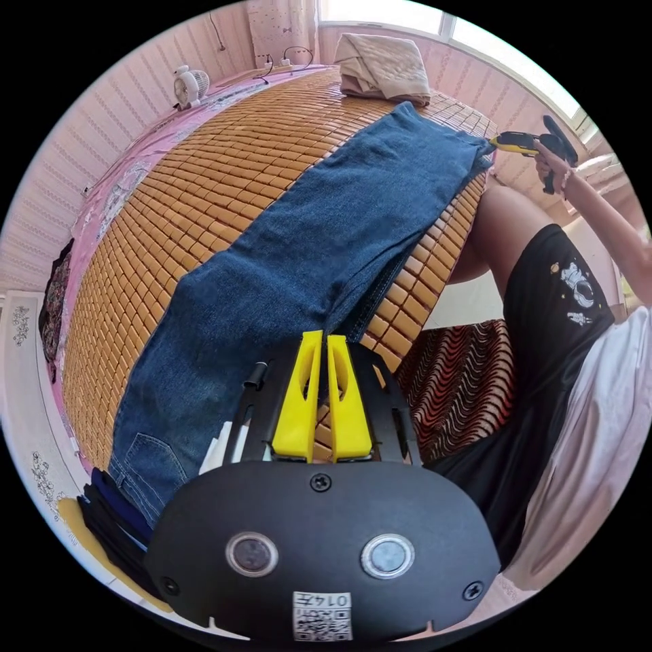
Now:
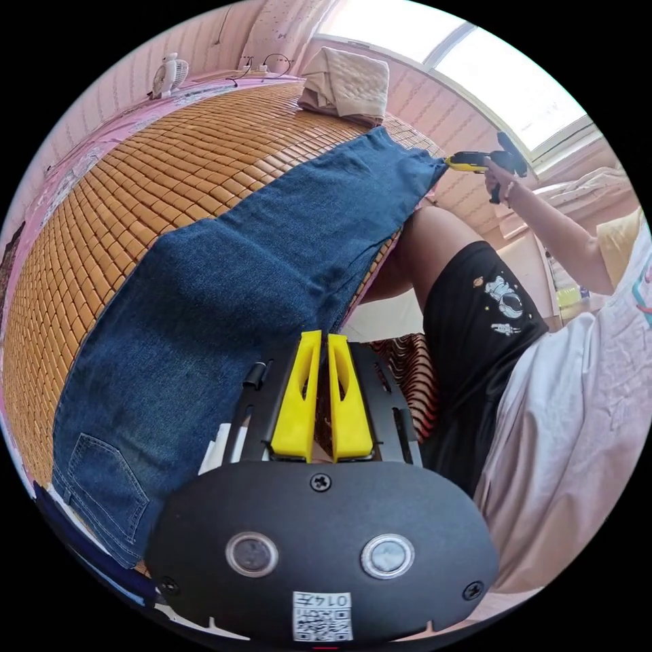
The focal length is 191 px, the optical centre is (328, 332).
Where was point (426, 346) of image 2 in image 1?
[508, 333]
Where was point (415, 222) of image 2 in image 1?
[487, 204]
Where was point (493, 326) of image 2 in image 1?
[569, 315]
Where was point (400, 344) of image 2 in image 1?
[481, 330]
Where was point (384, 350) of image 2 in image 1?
[464, 336]
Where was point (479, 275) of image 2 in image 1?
[555, 261]
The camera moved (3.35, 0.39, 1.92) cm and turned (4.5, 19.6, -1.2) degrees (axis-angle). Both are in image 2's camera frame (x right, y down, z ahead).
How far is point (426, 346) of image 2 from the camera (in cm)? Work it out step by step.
Match in image 1: (508, 333)
Lens distortion: too large to triangulate
Depth ~ 27.5 cm
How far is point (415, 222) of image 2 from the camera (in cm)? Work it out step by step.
Match in image 1: (487, 204)
Lens distortion: too large to triangulate
Depth ~ 30.7 cm
